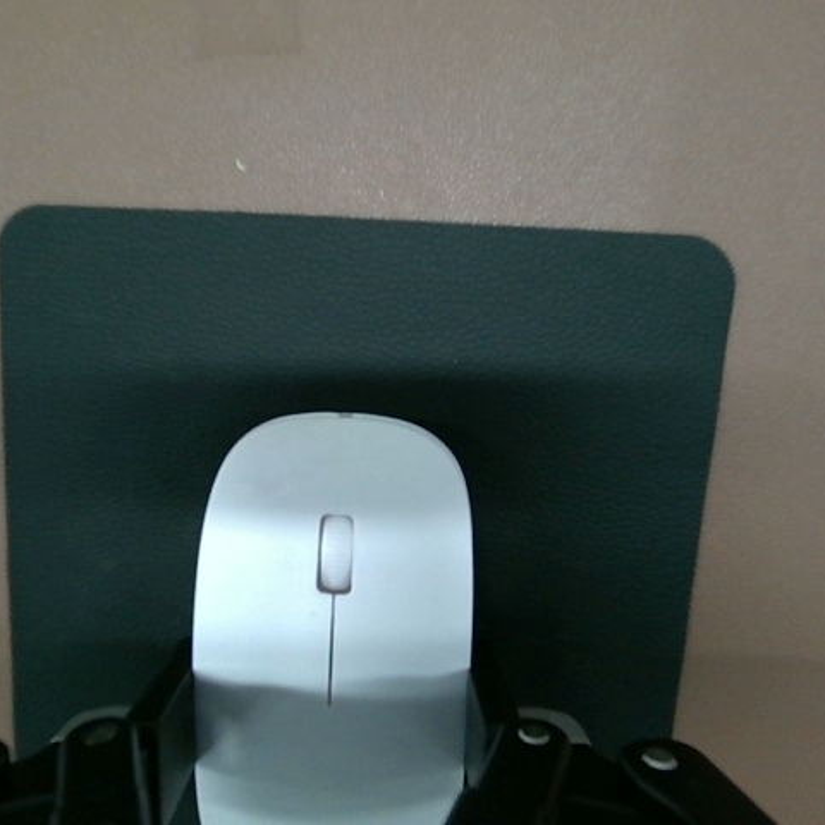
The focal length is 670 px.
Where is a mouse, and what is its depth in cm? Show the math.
Position in the image: (332, 585)
Opposite edges: (193, 618), (471, 618)
Size in the image = 471 − 193 = 278 px
Physical size ≈ 5.6 cm
Depth = focal length × physical size ÷ size in the image = 670 × 5.6 ÷ 278 = 13.5 cm
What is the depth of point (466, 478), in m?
0.152
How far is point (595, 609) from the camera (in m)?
0.156
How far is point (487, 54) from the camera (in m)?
0.140
